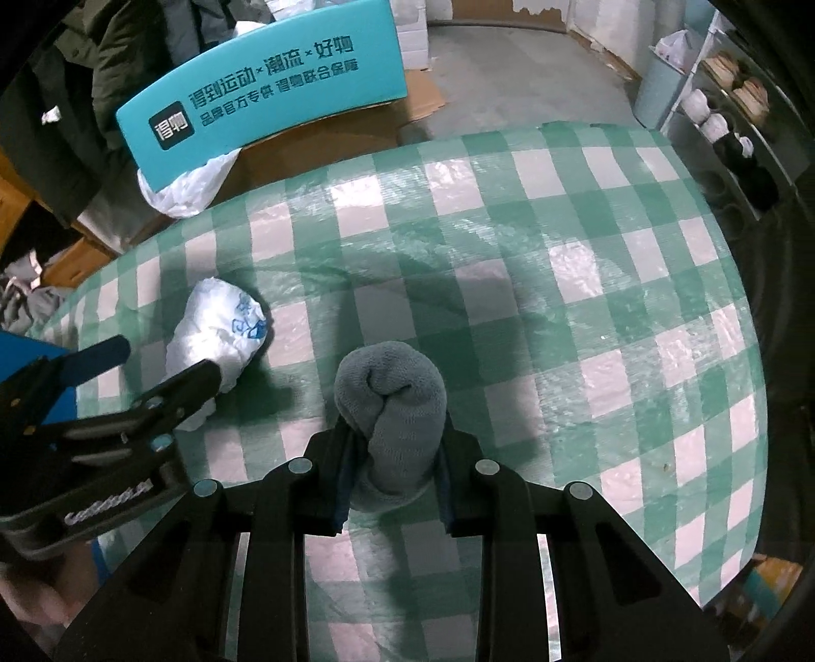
1. Which way across the photo must the teal box at (191,106) be dragged so that it reaches the grey fluffy sock? Answer right or left. Return JSON.
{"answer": "right"}
2. Is the grey fluffy sock too wide for the fingers, given they open to 1.9 inches? Return JSON.
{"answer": false}
3. Seen from the camera, does the teal box at (191,106) have to move closer or farther to get over to the grey fluffy sock? Return JSON.
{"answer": "closer"}
4. Which way in the image, up or down, should the robot move the grey fluffy sock to put it at the teal box at (191,106)? Return JSON.
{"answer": "up"}
